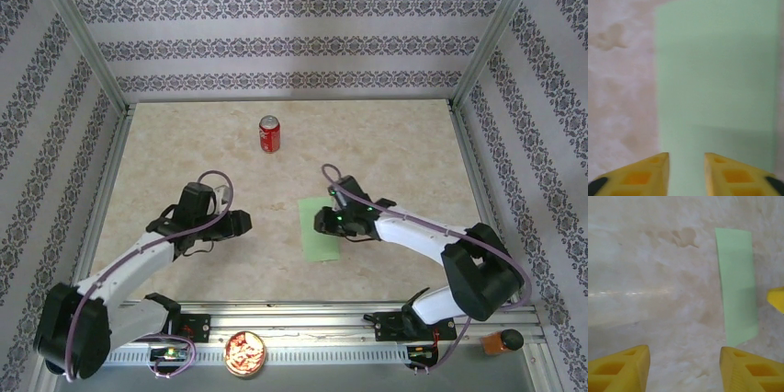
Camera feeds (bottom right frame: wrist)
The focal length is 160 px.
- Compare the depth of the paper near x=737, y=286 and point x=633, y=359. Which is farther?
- That's the paper near x=737, y=286.
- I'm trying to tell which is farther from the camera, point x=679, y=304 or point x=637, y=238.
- That's point x=679, y=304.
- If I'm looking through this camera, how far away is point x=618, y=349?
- About 6.2 inches.
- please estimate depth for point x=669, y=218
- I'd say 7.7 inches.
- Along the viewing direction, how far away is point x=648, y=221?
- The camera is 7.0 inches from point x=648, y=221.
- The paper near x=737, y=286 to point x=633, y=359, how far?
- About 9.6 inches apart.
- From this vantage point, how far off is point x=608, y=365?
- I'd say 2.8 inches.
